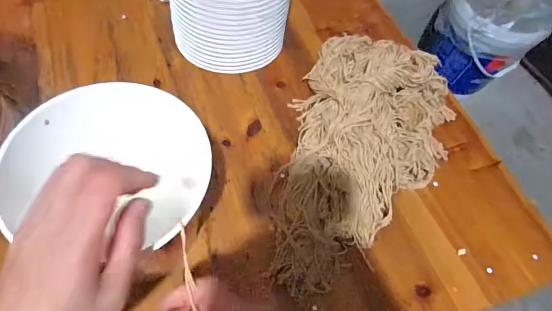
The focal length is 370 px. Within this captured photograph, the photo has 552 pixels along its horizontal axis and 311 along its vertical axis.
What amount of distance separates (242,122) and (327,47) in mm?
178

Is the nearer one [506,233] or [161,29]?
[506,233]

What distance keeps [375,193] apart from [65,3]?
553 mm

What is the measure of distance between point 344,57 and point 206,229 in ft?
0.932

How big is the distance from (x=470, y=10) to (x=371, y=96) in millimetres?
942

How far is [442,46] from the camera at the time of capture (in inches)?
52.02

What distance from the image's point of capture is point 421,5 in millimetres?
1359

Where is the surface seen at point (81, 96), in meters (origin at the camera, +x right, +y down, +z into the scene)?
(-0.164, -0.050, 0.306)

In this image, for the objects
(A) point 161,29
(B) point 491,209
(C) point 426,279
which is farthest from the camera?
(A) point 161,29

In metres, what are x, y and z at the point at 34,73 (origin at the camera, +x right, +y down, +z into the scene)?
(-0.330, -0.112, 0.491)

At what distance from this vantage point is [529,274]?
420mm

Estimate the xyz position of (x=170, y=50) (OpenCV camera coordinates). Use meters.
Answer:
(-0.158, -0.157, 0.547)

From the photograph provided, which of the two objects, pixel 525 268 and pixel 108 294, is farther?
pixel 525 268

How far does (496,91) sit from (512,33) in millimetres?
402

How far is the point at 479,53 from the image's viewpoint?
1.234 metres

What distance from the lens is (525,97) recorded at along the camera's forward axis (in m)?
1.433

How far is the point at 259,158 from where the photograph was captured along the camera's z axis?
0.467 metres

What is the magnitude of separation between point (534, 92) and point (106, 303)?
1612mm

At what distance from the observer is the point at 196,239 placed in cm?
40.3

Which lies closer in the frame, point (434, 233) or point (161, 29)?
point (434, 233)

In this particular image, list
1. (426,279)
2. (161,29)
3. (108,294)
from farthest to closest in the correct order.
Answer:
1. (161,29)
2. (426,279)
3. (108,294)

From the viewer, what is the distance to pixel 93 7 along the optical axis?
57.4cm

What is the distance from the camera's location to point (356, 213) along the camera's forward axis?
1.378 feet
